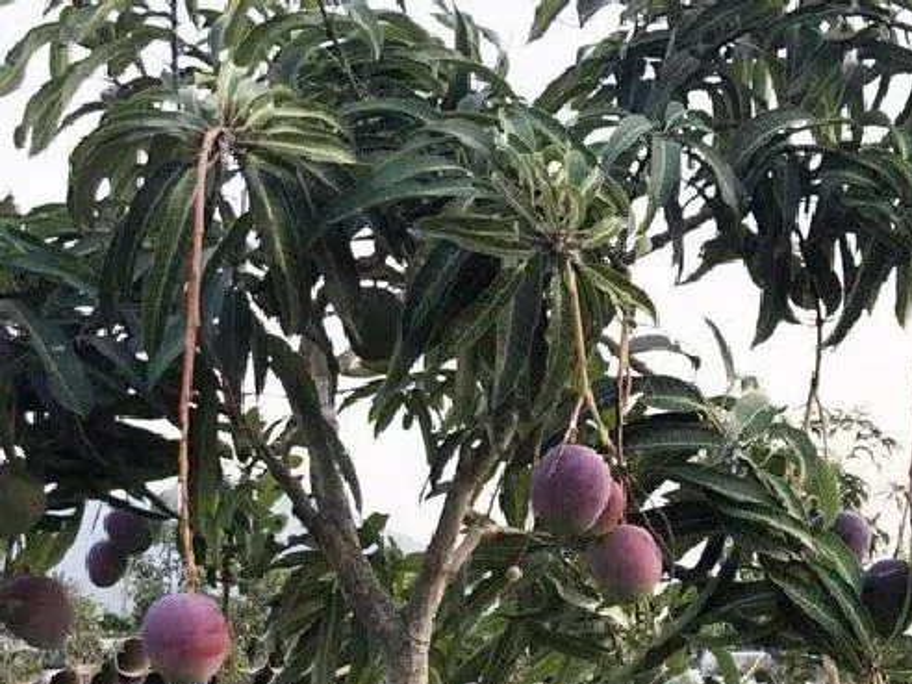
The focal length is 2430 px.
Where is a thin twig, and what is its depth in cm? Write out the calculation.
Pixel: (190, 347)
Endpoints: (186, 584), (212, 128)
Size in pixels = √((212 − 186)² + (584 − 128)²) = 457 px
True size ≈ 46.2 cm
Depth = focal length × true size / size in pixels = 2430 × 46.2 / 457 = 245.7 cm
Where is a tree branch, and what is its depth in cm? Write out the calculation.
Pixel: (330, 534)
Endpoints: (227, 388), (399, 640)
Size in pixels = √((399 − 227)² + (640 − 388)²) = 305 px
True size ≈ 45.3 cm
Depth = focal length × true size / size in pixels = 2430 × 45.3 / 305 = 360.9 cm
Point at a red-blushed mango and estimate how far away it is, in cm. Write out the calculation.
Pixel: (570, 488)
Endpoints: (558, 532), (581, 445)
Size in pixels = √((581 − 558)² + (532 − 445)²) = 90 px
True size ≈ 10.4 cm
Depth = focal length × true size / size in pixels = 2430 × 10.4 / 90 = 280.8 cm
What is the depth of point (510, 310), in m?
3.05
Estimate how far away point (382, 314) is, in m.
3.48
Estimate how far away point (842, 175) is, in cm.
343.1
